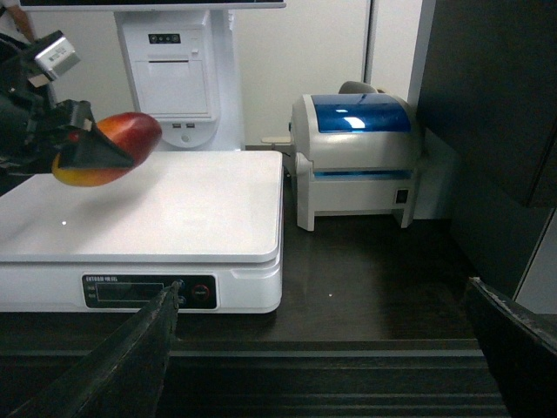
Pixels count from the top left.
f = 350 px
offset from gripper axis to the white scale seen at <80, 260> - 8.2 in to the left, 5.3 in down
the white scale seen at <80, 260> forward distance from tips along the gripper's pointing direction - 7.4 in
